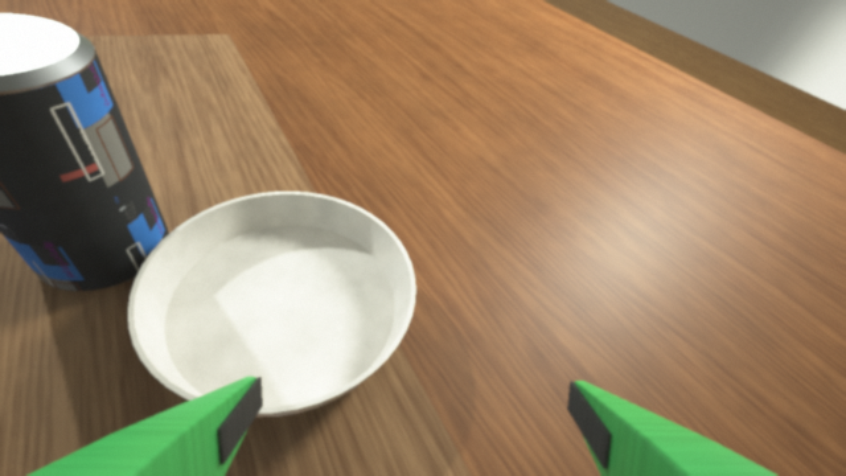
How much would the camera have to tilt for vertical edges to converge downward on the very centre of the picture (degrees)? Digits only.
45

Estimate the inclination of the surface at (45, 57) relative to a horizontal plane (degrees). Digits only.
1

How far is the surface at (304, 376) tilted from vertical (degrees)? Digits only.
90

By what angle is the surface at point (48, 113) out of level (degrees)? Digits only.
90

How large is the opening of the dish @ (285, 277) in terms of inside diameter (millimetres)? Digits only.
137

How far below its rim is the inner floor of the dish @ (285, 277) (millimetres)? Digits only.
23

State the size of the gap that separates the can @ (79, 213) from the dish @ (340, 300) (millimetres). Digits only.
13

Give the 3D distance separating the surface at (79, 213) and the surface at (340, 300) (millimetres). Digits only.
131

